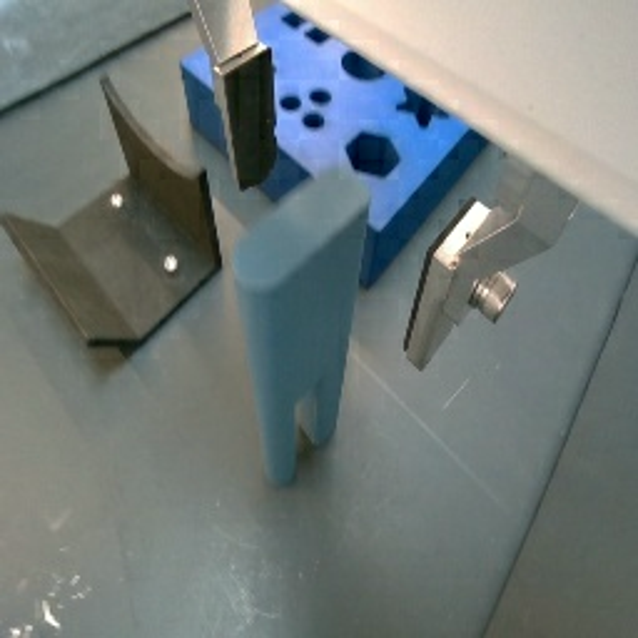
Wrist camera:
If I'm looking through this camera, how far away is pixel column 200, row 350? 27.9 cm
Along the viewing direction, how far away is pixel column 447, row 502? 23.9 cm
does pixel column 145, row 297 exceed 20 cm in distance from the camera yes
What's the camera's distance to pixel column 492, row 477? 24.6 cm
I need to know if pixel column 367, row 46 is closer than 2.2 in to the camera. no
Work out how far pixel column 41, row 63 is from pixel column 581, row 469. 54.3 cm
